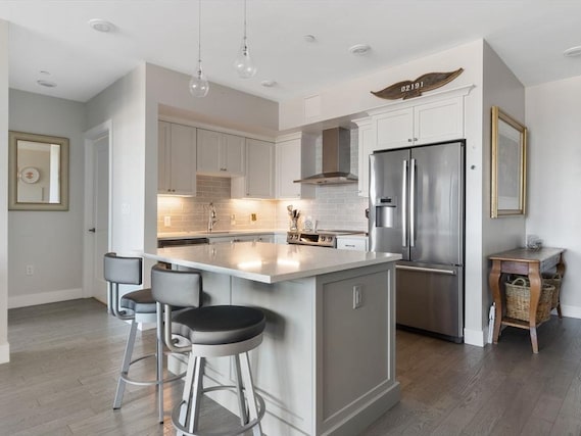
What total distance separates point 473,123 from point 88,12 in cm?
336

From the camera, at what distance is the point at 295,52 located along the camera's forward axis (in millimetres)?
3580

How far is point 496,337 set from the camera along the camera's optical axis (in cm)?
341

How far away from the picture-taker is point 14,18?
2860mm

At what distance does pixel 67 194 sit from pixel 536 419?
17.8 ft

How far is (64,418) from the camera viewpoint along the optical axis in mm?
2066

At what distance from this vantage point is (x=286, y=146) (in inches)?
216

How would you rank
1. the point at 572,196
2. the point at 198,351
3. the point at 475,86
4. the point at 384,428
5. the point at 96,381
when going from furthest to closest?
the point at 572,196
the point at 475,86
the point at 96,381
the point at 384,428
the point at 198,351

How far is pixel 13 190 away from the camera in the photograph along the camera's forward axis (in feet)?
14.6

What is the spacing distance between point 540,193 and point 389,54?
2535 mm

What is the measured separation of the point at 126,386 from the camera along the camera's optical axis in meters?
2.43

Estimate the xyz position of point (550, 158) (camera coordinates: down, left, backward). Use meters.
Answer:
(-0.70, -3.05, -4.40)

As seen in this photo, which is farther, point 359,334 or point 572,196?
point 572,196

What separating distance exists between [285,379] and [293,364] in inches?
4.5

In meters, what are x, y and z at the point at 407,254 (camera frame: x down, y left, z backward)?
(0.37, -1.17, -3.70)

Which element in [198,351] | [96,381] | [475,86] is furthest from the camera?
[475,86]

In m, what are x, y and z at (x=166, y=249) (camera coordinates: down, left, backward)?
(0.23, 0.89, -2.58)

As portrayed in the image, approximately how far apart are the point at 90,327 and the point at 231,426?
7.99 ft

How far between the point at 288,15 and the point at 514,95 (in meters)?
2.82

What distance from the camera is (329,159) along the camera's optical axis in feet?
16.6

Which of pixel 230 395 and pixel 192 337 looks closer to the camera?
pixel 192 337

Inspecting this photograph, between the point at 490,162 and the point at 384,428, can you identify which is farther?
the point at 490,162

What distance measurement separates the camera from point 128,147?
13.0 ft
